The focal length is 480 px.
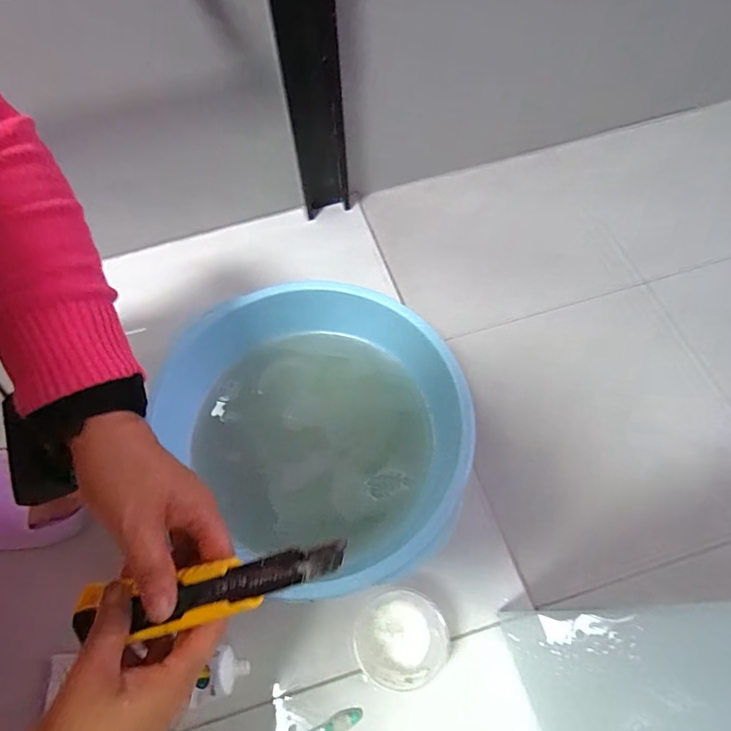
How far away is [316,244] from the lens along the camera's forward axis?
650 mm

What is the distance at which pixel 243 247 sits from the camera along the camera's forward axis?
0.653 m

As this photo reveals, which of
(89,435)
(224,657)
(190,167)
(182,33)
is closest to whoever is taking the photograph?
(89,435)

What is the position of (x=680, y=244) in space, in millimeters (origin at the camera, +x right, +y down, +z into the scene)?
(422, -162, 670)

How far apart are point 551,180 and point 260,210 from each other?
1.391 feet

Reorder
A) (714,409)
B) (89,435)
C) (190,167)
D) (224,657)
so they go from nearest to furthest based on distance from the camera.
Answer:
(89,435) → (224,657) → (714,409) → (190,167)

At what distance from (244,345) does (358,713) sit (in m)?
0.360

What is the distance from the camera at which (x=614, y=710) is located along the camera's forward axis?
1.313 ft

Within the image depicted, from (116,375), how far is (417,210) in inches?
20.57

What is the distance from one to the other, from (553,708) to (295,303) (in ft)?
1.444

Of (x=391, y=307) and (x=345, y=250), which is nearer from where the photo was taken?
(x=391, y=307)

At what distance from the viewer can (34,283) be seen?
0.826 ft

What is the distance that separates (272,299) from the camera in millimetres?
497

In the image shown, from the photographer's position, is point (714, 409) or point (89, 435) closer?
point (89, 435)

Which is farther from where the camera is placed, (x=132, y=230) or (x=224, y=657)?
(x=132, y=230)

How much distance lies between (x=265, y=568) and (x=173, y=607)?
56 millimetres

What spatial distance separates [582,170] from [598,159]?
3.5 centimetres

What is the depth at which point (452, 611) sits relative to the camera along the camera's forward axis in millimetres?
433

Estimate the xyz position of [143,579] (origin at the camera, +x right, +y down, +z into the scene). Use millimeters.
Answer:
(-124, 119, 256)

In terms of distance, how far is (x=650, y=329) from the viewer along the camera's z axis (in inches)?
23.36

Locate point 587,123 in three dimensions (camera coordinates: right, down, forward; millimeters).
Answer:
(328, -357, 739)

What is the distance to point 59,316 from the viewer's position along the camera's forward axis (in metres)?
0.260

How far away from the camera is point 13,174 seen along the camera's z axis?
25.3 centimetres
